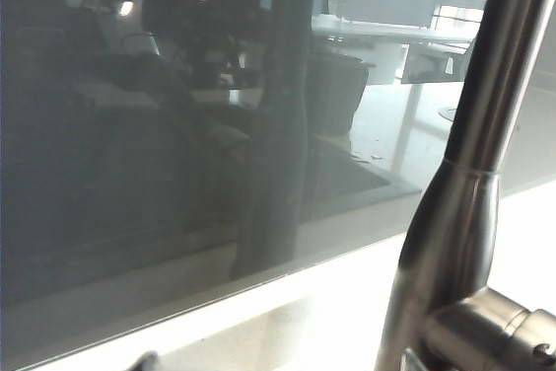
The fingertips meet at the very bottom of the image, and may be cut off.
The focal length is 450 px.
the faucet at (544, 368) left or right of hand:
Right.
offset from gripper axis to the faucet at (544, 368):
Right 8.7 centimetres, down 5.3 centimetres.
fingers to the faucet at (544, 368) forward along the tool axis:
4.5 centimetres.
